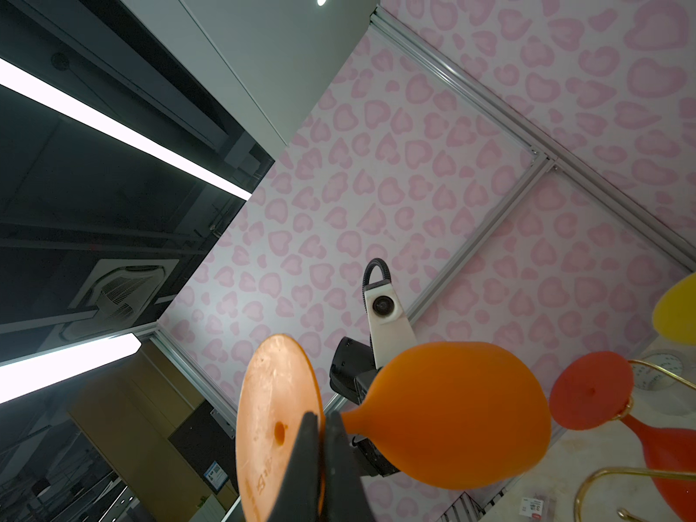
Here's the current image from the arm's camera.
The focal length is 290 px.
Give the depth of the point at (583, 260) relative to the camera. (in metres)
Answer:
0.773 metres
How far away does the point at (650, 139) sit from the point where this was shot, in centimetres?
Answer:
59.4 centimetres
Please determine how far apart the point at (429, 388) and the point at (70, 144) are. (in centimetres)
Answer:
293.4 centimetres
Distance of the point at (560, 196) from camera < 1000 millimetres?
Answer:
yep
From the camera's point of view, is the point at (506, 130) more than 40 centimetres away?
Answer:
yep
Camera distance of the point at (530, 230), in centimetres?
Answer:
78.1 centimetres
